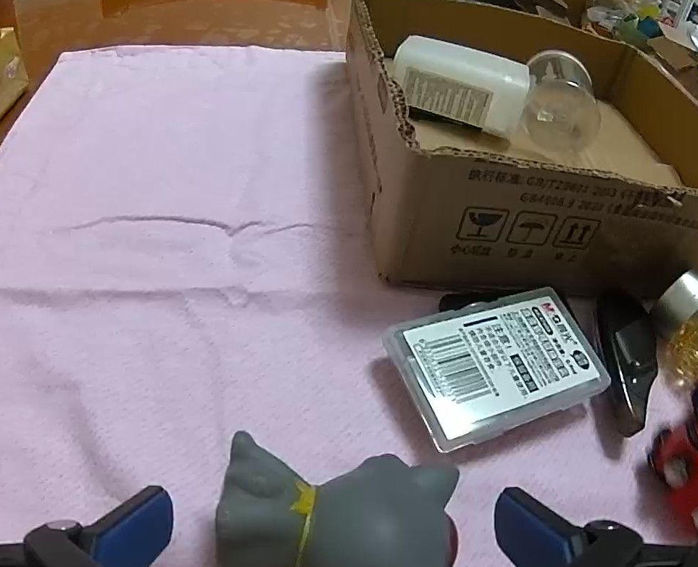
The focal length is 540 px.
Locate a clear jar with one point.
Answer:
[561, 106]

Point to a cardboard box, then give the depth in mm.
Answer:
[558,219], 226 mm

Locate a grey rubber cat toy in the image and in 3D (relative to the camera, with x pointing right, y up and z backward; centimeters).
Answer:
(341, 532), at (-0.2, -6.3, -12.7)

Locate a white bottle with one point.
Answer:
(457, 85)

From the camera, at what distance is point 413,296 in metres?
0.250

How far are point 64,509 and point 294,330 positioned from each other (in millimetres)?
118

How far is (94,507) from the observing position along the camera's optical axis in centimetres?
16.1

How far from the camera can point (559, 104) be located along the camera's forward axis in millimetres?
311

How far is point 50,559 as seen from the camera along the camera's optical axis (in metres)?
0.071

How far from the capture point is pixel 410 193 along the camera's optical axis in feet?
0.692

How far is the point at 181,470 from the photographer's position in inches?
6.95

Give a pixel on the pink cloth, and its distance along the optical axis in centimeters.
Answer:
(138,283), 23.2 centimeters

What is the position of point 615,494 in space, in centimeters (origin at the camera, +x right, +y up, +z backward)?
(11.4, -8.5, -19.5)

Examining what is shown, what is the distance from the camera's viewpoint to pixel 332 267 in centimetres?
25.4

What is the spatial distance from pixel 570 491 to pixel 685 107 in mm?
317

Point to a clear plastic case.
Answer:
(496, 364)

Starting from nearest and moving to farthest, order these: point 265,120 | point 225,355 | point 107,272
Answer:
point 225,355, point 107,272, point 265,120

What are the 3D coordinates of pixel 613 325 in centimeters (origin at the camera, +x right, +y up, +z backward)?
(12.6, -1.7, -23.5)

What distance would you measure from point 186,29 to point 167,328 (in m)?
0.339

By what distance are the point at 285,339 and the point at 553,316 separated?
0.387ft

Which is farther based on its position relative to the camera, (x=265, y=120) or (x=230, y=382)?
(x=265, y=120)

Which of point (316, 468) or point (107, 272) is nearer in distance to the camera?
point (316, 468)

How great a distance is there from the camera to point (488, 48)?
0.409 m
